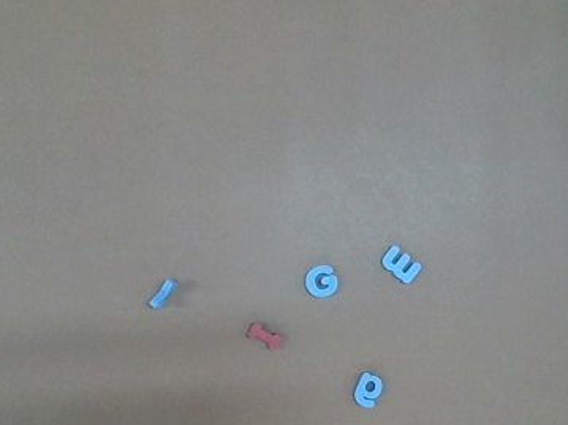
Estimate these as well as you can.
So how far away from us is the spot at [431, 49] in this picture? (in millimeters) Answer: 622 millimeters.
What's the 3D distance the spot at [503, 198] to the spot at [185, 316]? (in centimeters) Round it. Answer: 34 centimeters.
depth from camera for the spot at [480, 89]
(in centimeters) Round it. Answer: 62 centimeters.
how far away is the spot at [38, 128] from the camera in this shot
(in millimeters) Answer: 618 millimeters.
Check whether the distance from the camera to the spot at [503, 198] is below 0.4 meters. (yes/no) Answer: No.
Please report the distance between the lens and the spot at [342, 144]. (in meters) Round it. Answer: 0.62 meters.
